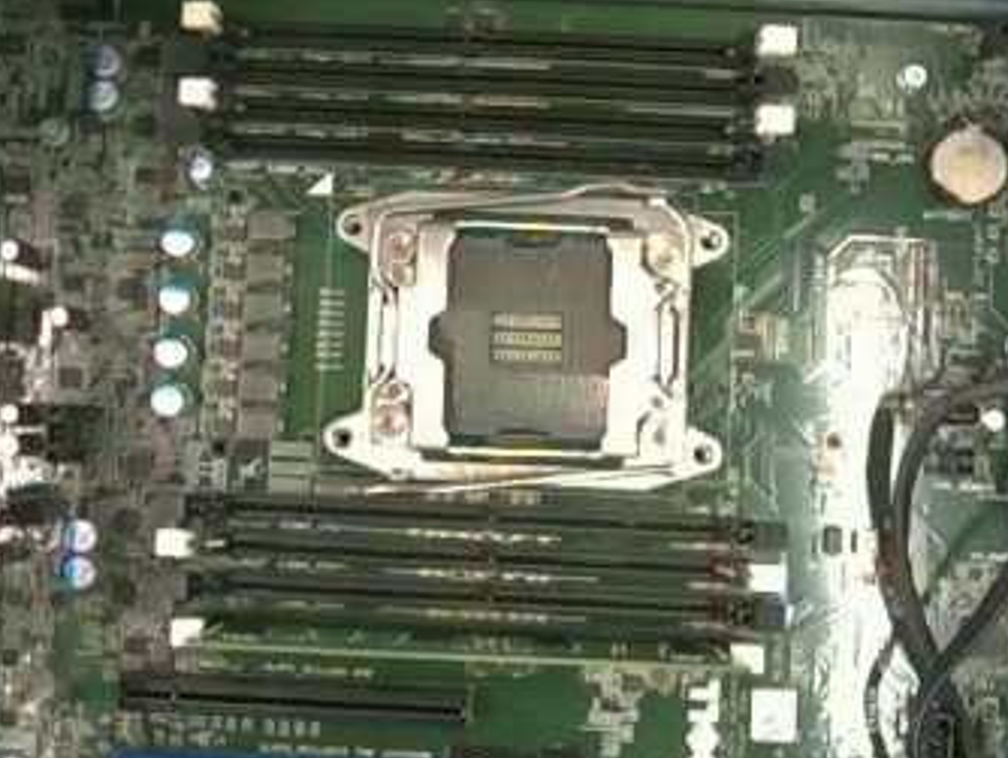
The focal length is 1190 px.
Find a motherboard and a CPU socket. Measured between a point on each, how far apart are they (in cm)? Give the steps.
Motherboard: at (393, 372), depth ≈ 31.3 cm
CPU socket: at (529, 318), depth ≈ 31.4 cm
Offset across the image ≈ 3.8 cm
Depth offset = 31.4 − 31.3 = 0.1 cm
Distance = √(offset across the image² + depth offset²) = √(3.8² + 0.1²) = 3.8 cm
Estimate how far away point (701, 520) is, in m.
0.310
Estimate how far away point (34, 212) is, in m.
0.321
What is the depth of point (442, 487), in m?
0.312
